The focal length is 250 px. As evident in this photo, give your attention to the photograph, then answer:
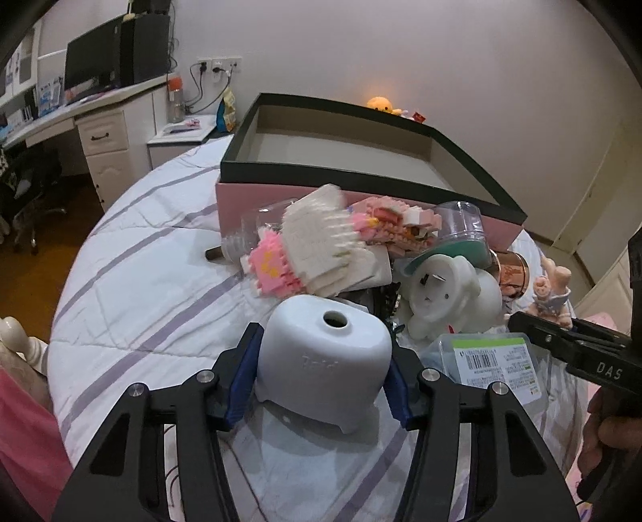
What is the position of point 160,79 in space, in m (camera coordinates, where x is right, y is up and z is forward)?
(-0.734, 0.875, 0.750)

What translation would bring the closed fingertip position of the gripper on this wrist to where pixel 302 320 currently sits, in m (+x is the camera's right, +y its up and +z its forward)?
(-0.004, 0.016, -0.050)

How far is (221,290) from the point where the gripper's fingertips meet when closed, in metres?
0.057

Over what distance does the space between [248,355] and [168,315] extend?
6.3 centimetres

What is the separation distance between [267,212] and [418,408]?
0.124 meters

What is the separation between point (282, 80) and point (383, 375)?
1.374m

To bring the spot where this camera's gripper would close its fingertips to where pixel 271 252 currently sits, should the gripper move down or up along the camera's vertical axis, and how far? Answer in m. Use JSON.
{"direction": "up", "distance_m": 0.039}

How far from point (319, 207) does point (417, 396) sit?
0.078 meters

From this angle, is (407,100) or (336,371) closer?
(336,371)

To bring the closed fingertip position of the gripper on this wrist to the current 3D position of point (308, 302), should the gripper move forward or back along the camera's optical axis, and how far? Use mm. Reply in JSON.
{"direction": "back", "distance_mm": 44}

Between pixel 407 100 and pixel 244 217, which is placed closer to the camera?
pixel 244 217

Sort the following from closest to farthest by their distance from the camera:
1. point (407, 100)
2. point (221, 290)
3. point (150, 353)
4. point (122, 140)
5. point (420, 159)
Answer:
point (150, 353) → point (221, 290) → point (420, 159) → point (122, 140) → point (407, 100)

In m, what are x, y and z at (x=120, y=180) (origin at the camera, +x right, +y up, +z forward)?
(-0.880, 0.380, 0.816)

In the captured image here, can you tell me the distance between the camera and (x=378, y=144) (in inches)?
13.25

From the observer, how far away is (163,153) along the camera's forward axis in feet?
2.962

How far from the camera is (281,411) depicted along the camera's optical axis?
0.318 feet

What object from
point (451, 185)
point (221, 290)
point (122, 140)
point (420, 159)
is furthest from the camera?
point (122, 140)

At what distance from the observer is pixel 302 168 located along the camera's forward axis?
134 mm

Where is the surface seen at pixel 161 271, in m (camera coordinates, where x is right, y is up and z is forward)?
(-0.096, -0.005, 0.133)

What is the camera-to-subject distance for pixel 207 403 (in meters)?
0.063

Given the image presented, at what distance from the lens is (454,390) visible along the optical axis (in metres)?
0.063

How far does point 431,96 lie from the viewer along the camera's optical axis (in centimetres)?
106.3

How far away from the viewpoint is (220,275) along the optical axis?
141 millimetres

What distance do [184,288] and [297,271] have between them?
0.079 meters

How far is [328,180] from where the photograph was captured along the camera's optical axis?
0.462 feet

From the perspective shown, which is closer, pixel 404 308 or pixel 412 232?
pixel 412 232

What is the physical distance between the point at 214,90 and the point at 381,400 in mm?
1446
